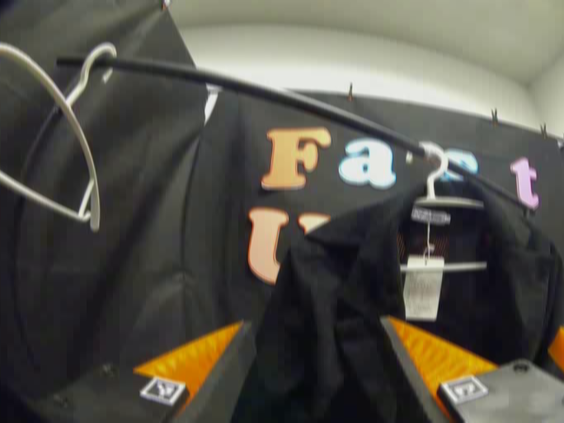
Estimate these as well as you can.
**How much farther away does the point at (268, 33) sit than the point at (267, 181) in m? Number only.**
0.62

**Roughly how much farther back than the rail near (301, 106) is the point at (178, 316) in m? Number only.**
0.59

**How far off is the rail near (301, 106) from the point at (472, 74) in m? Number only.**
2.33

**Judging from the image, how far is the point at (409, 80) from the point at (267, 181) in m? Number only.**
1.47

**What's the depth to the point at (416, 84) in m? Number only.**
1.56

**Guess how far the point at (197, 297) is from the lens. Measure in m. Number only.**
0.92

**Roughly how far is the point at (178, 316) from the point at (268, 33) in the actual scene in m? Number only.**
2.22

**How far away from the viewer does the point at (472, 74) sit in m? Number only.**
1.51

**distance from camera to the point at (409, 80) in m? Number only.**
1.56

